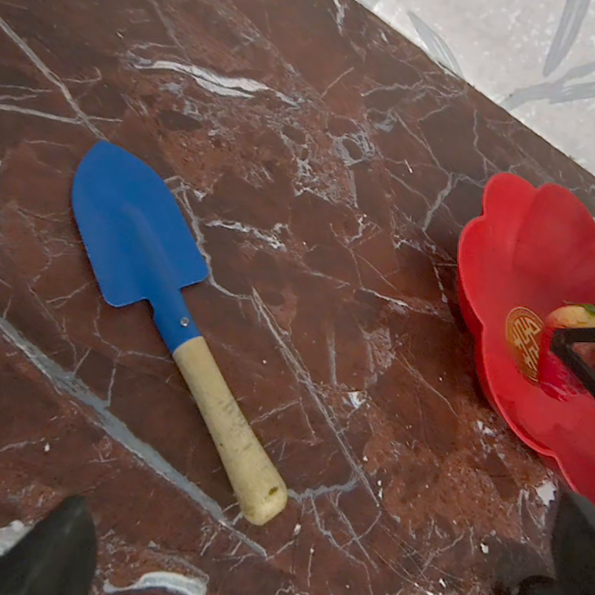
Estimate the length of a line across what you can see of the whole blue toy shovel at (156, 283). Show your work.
Real size ≈ 21.0 cm
Edge pixels: (91, 148), (270, 518)
Apparent size = √((270 − 91)² + (518 − 148)²) = 411 px
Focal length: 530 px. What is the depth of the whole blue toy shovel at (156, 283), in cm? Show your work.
Distance from the camera = focal length × real size ÷ apparent size = 530 × 21.0 ÷ 411 = 27.1 cm
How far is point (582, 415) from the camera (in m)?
0.44
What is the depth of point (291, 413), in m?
0.31
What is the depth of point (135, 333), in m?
0.28
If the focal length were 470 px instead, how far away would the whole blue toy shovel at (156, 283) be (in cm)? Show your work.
Distance from the camera = focal length × real size ÷ apparent size = 470 × 21.0 ÷ 411 = 24.0 cm
